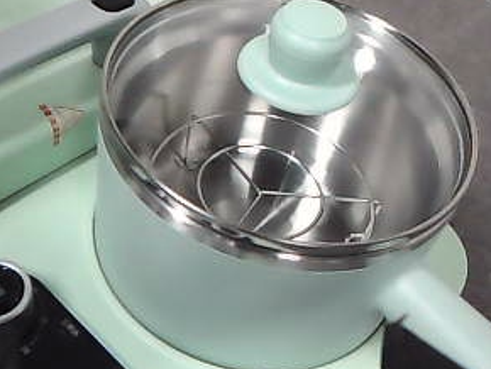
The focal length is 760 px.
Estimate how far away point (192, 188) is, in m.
0.370
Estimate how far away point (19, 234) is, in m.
0.363
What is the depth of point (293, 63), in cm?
29.0
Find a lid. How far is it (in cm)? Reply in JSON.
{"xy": [237, 161], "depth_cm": 38.3}
